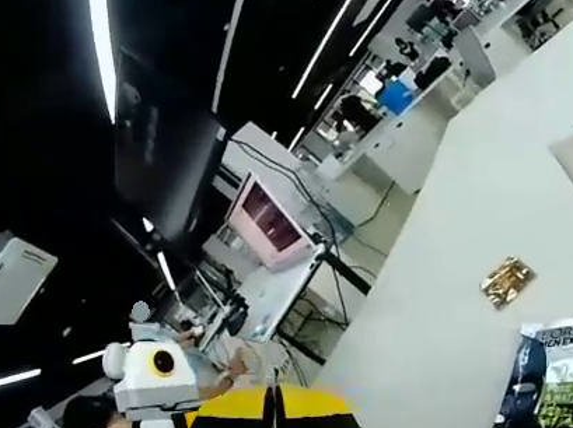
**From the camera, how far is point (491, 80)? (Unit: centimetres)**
140.9cm

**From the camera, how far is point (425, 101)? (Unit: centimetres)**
237.2cm

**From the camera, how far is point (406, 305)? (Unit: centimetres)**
45.0cm

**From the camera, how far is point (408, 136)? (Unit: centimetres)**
252.4cm

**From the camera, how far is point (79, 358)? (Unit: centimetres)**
423.0cm

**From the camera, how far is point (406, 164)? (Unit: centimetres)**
274.1cm

